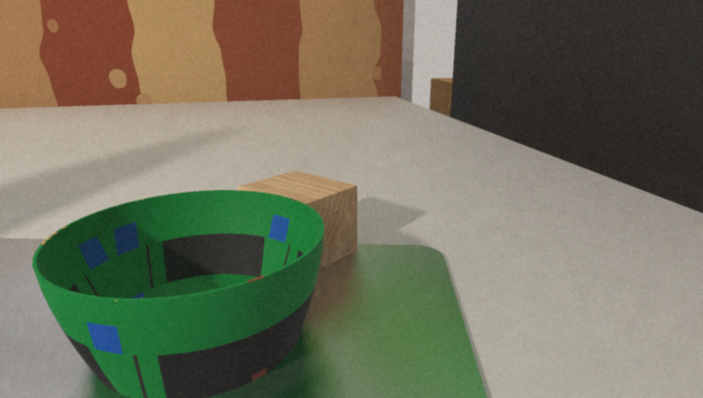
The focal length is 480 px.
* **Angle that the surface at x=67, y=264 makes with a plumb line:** 11 deg
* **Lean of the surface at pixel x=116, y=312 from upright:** 5 deg
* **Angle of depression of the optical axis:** 19 deg
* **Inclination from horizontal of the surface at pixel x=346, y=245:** 90 deg
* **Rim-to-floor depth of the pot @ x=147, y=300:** 0.04 meters
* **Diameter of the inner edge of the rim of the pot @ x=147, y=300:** 0.10 meters
